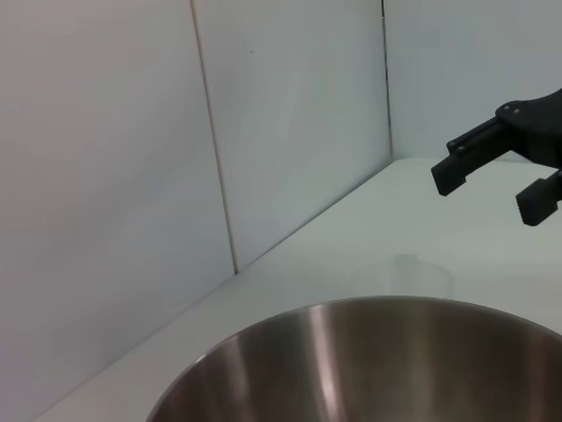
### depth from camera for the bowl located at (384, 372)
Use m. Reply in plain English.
The photo places the bowl located at (384, 372) at a depth of 0.381 metres.

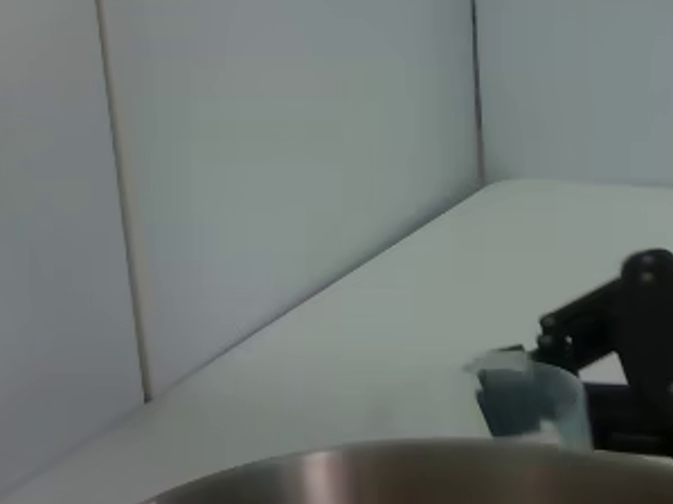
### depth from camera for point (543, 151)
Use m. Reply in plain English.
The photo places point (543, 151) at a depth of 0.940 metres.

